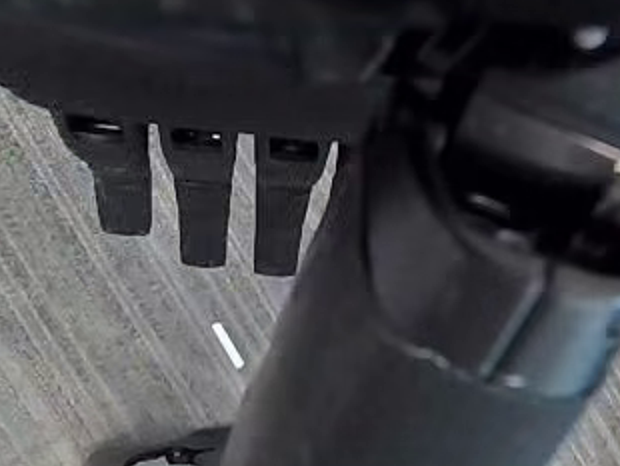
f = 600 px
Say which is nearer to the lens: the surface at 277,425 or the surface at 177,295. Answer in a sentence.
The closer one is the surface at 277,425.
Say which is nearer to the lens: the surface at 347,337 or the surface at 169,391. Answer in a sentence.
The closer one is the surface at 347,337.
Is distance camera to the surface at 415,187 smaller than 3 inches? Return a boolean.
True
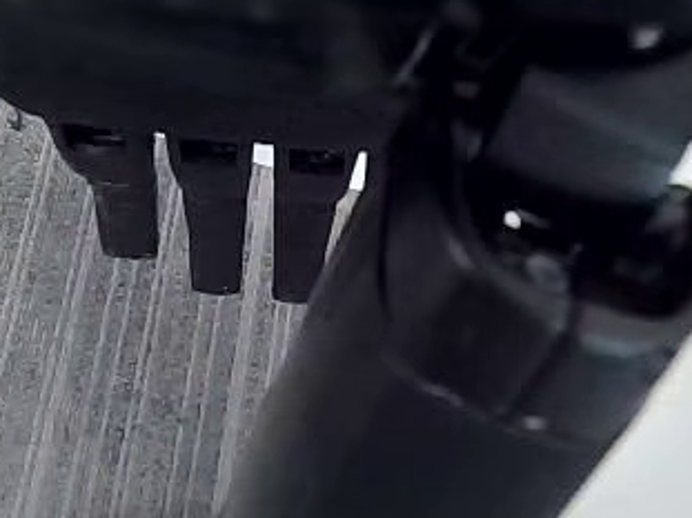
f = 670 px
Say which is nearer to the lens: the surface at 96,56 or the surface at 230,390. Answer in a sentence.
The closer one is the surface at 96,56.
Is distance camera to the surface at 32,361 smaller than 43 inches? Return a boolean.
True
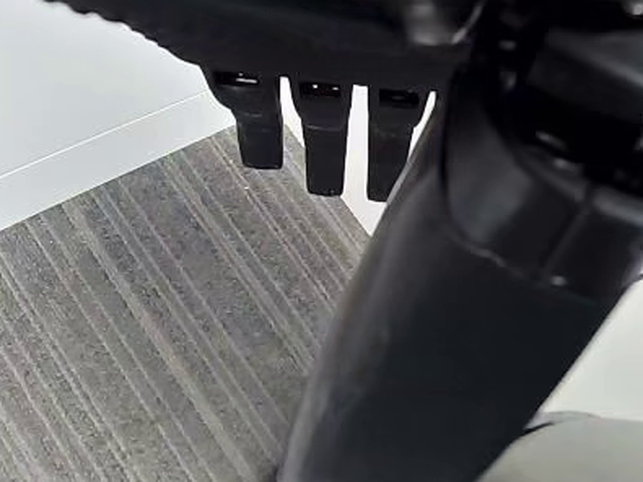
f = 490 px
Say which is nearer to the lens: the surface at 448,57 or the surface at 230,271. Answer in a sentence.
The closer one is the surface at 448,57.
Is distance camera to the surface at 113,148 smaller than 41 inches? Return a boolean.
True
